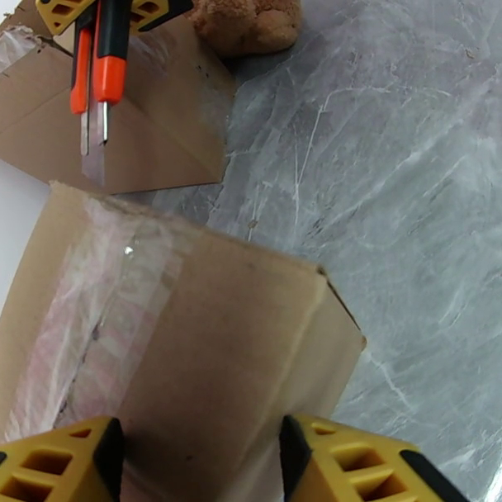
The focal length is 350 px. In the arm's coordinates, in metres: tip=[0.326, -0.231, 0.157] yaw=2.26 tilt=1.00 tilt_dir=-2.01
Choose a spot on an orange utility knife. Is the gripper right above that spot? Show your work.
Orange utility knife: at (99, 70)
Where the gripper would land: (213, 429)
Gap right in the image ~ -0.032 m
Gap up in the image ~ 0.131 m
Image right, in the arm's axes = (cos(yaw), sin(yaw)) = (cos(2.26), sin(2.26)) = (-0.636, 0.772)
Image up, in the arm's axes = (-sin(yaw), cos(yaw)) = (-0.772, -0.636)
Move = gap right * image right + gap up * image up = -0.032 * (-0.636, 0.772) + 0.131 * (-0.772, -0.636) = (-0.081, -0.108) m
Goal = tip + move = (0.326, -0.231) + (-0.081, -0.108) = (0.245, -0.339) m
Length of the move = sqrt((-0.081)**2 + (-0.108)**2) = 0.135 m
Lined up (within 0.02 m)? 0.135 >= 0.02, so no
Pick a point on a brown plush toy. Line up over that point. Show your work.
Brown plush toy: at (246, 25)
Where the gripper would land: (213, 429)
Gap right in the image ~ -0.003 m
Gap up in the image ~ 0.306 m
Image right, in the arm's axes = (cos(yaw), sin(yaw)) = (cos(2.26), sin(2.26)) = (-0.636, 0.772)
Image up, in the arm's axes = (-sin(yaw), cos(yaw)) = (-0.772, -0.636)
Move = gap right * image right + gap up * image up = -0.003 * (-0.636, 0.772) + 0.306 * (-0.772, -0.636) = (-0.234, -0.197) m
Goal = tip + move = (0.326, -0.231) + (-0.234, -0.197) = (0.092, -0.428) m
Length of the move = sqrt((-0.234)**2 + (-0.197)**2) = 0.306 m
Lined up to begin with (within 0.02 m)? 0.306 >= 0.02, so no
